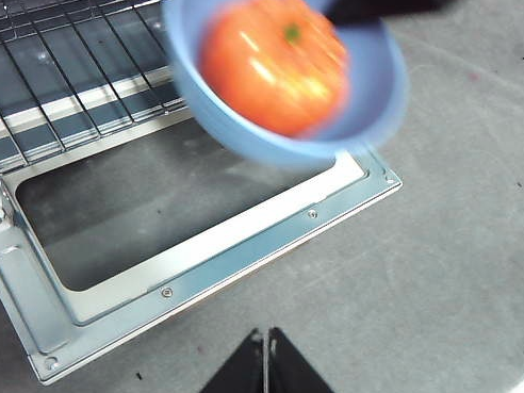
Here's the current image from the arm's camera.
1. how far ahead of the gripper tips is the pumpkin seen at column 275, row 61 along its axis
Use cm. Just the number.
16.4
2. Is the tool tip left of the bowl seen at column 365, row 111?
Yes
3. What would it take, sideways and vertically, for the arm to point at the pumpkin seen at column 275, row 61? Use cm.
right by 0.3, up by 6.4
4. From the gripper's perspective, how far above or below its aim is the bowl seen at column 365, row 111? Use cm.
up by 3.6
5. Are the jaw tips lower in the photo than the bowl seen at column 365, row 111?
Yes
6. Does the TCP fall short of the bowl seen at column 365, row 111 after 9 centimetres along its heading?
Yes
